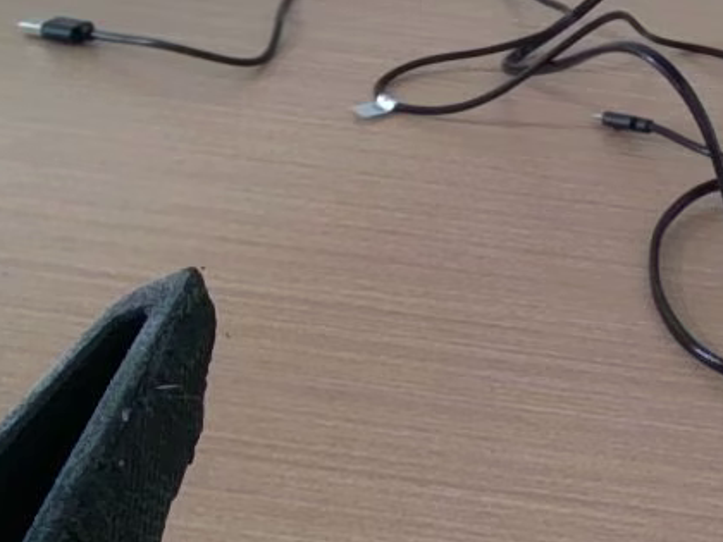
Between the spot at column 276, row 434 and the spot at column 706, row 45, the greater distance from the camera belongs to the spot at column 706, row 45.
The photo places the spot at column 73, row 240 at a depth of 38.9 cm.
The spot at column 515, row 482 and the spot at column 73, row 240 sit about 17.9 cm from each other.
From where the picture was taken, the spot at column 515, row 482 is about 29.2 cm away.
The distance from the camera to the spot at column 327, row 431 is 31.1 cm.
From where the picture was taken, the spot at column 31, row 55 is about 49.7 cm away.
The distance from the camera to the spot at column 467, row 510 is 28.6 cm.
